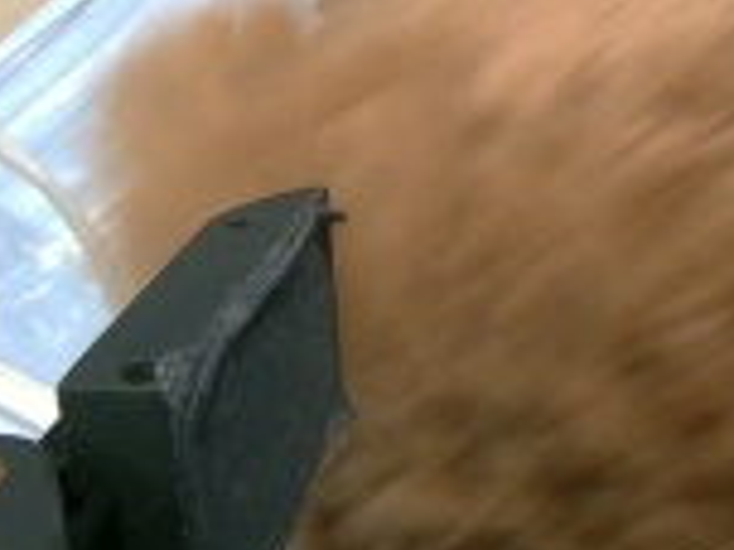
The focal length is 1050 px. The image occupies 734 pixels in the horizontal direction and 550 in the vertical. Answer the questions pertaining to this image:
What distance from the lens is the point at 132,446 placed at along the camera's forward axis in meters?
0.073

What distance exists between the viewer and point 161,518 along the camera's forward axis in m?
0.073

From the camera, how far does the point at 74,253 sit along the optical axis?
37.1 cm

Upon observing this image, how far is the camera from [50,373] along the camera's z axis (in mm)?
340

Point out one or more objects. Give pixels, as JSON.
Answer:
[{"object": "brown fur", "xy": [663, 335]}]

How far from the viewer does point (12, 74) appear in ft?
1.458

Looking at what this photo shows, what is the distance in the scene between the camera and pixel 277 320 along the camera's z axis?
87 mm

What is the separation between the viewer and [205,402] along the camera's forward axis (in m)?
0.074
